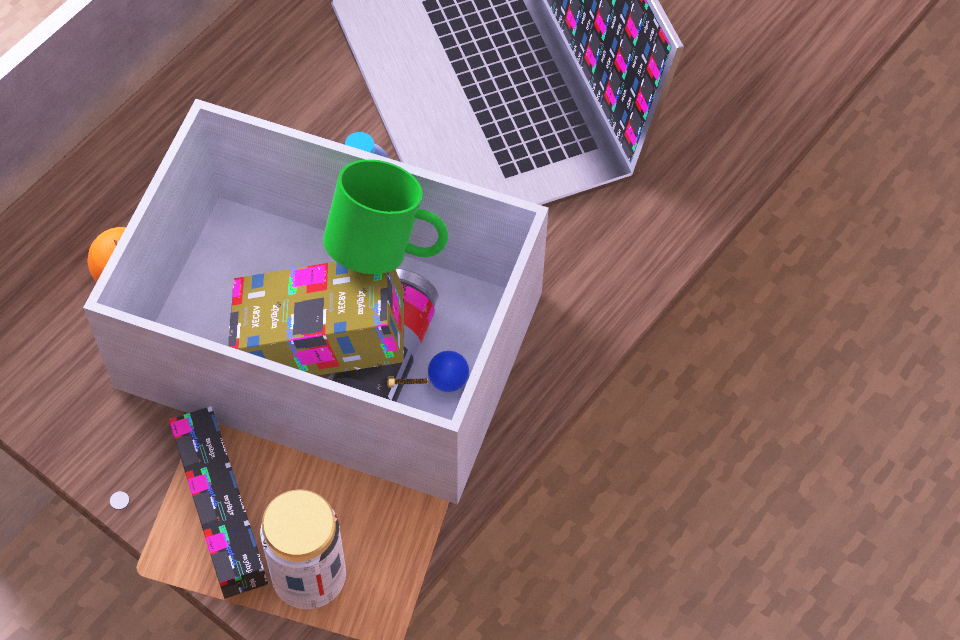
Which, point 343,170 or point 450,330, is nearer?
point 343,170

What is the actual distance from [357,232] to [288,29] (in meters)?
0.452

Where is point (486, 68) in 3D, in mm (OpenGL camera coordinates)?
(7, 287, -2043)

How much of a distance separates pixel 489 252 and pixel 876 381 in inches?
38.10

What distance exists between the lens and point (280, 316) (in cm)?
176.4

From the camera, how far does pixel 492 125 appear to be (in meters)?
2.003

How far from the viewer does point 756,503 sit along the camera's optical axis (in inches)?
99.62

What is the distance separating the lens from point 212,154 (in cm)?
189.1

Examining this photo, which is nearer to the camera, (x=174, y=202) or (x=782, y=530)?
(x=174, y=202)

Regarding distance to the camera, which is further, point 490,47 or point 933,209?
point 933,209

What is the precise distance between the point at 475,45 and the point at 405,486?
0.551 meters

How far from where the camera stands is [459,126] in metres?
2.003

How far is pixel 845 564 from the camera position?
248.7 cm

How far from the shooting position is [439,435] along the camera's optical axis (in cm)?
166.8

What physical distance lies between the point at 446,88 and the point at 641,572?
0.803 meters

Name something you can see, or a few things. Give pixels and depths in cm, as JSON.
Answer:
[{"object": "box", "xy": [218, 502], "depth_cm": 174.7}, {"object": "jar", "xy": [303, 549], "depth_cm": 162.4}]

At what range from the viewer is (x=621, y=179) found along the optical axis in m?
1.976

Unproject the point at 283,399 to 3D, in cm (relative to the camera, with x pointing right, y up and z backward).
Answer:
(-18.9, -7.7, -172.5)
